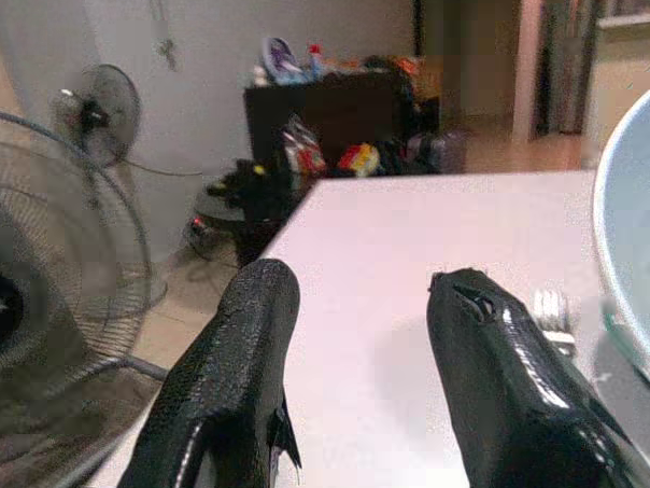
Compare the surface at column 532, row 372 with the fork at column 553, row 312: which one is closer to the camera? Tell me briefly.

Closer: the surface at column 532, row 372

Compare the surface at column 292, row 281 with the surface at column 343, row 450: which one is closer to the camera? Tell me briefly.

Closer: the surface at column 292, row 281

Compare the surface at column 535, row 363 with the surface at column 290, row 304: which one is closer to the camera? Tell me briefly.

Closer: the surface at column 535, row 363

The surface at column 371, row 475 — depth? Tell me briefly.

Approximately 26.1 centimeters.

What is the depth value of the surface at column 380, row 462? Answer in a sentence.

The camera is 26.8 centimeters from the surface at column 380, row 462.

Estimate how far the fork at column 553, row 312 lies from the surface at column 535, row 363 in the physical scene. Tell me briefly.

About 33.8 centimeters.

